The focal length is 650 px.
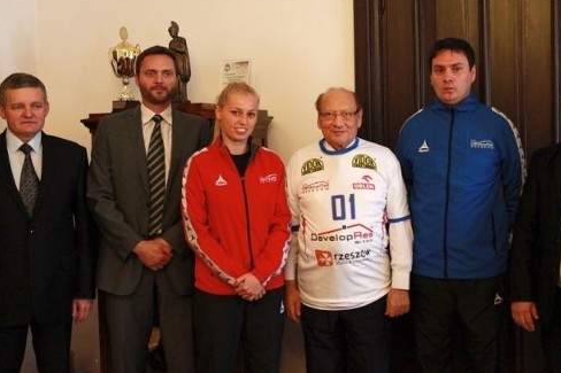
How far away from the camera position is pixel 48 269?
250 cm

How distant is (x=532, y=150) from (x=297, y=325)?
52.1 inches

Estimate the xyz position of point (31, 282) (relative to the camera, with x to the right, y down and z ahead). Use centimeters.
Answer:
(-92, 36, 246)

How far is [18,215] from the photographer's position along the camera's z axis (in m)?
2.46

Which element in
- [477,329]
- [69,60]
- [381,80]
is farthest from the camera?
[69,60]

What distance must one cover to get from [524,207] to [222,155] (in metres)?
1.09

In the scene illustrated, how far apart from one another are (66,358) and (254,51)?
5.11 ft

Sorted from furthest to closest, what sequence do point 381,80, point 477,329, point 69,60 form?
point 69,60 → point 381,80 → point 477,329

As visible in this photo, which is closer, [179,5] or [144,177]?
[144,177]

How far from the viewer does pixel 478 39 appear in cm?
271

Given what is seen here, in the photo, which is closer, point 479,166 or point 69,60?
point 479,166

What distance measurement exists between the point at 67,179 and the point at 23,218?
8.4 inches

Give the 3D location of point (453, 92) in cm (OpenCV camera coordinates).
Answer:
(64, -35, 235)

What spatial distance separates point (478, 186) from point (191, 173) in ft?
3.43

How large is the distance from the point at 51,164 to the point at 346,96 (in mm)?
1158

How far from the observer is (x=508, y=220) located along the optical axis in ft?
7.82

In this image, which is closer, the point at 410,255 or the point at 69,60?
the point at 410,255

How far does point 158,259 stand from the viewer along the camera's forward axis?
8.01ft

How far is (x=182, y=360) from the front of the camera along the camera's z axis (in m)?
2.51

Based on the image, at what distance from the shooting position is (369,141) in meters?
2.71

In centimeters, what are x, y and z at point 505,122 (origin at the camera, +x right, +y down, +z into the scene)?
(85, -24, 240)

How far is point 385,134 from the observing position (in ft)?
9.41

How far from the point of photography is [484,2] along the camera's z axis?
8.77ft
